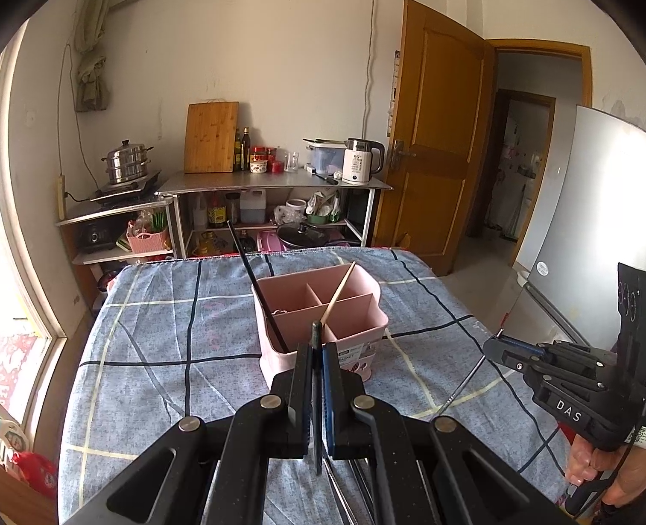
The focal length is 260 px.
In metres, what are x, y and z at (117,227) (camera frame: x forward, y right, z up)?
(1.100, -1.117, 0.216)

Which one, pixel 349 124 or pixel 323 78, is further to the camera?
pixel 349 124

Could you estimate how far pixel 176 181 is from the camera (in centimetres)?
121.3

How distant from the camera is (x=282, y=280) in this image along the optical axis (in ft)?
1.052

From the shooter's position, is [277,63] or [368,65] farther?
[368,65]

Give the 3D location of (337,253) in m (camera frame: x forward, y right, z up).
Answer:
(0.663, 0.037, 0.024)

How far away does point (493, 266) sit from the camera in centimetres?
236.1

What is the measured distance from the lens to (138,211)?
1.100 m

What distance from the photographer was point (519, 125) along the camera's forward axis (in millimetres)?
2401

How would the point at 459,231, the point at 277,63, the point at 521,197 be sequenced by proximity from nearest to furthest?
the point at 277,63, the point at 459,231, the point at 521,197

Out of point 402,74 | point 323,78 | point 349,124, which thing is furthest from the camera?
point 349,124

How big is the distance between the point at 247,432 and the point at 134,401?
1.111ft

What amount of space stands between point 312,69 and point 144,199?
1224 mm

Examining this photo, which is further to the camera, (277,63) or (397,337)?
(277,63)

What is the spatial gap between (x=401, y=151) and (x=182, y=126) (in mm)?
1301

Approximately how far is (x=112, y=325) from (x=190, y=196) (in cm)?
117.5

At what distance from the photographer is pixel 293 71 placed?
4.244 feet

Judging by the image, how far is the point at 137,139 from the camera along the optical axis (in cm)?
118.6

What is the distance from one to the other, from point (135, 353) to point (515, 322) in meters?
1.250

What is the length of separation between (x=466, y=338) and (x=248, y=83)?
164.0cm

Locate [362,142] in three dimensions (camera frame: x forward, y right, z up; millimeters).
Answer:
(1219, 200, 605)

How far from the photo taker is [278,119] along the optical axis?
1429 mm

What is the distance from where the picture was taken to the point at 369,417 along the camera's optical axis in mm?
70
